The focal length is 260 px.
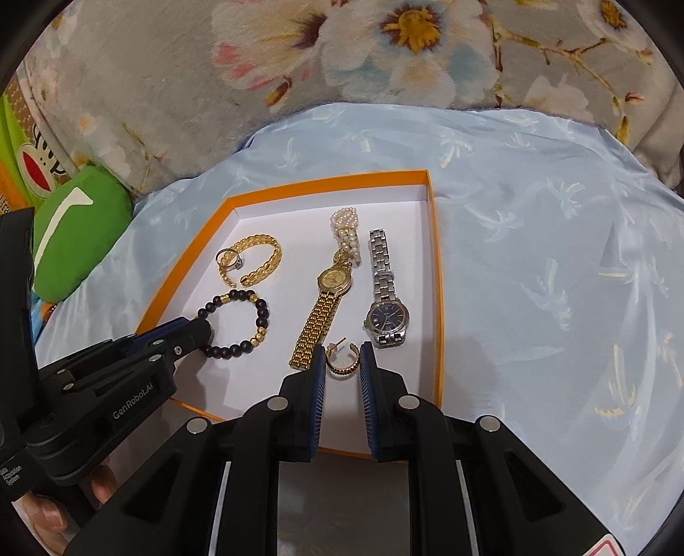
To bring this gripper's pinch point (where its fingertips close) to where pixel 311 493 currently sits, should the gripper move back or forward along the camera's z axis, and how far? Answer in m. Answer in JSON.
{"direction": "back", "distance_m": 0.032}

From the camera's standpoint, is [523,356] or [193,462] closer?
[193,462]

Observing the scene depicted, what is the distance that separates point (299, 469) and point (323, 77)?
0.393m

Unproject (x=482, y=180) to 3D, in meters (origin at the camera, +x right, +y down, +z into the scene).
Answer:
(0.124, -0.096, 0.200)

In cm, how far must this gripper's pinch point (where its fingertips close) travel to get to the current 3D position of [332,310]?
4.2

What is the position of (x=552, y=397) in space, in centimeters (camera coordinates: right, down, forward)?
(10.8, 5.7, 9.7)

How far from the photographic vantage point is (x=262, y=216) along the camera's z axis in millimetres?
263

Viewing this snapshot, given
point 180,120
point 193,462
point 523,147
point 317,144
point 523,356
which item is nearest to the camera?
point 193,462

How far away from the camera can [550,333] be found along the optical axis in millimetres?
120

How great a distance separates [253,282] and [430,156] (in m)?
0.195

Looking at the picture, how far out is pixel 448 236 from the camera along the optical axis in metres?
0.184

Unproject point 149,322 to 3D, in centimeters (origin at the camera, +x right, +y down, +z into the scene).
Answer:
(-15.4, 2.7, 16.8)

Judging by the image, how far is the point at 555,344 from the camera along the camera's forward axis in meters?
0.114

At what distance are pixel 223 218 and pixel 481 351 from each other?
0.259 meters

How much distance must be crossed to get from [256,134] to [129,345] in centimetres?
34.2

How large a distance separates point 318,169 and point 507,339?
23.1 cm

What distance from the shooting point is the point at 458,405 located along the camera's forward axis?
0.112 m

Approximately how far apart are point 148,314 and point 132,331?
70mm

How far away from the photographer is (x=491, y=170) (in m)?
0.199

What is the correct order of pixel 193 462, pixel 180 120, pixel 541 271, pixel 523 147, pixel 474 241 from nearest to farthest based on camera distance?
1. pixel 193 462
2. pixel 541 271
3. pixel 474 241
4. pixel 523 147
5. pixel 180 120

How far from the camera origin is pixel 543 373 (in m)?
0.107

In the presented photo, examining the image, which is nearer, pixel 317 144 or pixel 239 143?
pixel 317 144

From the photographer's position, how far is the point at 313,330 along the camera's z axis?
155 millimetres

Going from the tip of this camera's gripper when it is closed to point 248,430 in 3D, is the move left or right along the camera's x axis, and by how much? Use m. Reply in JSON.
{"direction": "left", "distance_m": 0.028}

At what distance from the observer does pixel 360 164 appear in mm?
239

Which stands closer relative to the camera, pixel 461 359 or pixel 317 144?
pixel 461 359

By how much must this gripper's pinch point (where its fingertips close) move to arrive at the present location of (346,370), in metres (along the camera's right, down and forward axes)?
(0.001, 0.006, 0.004)
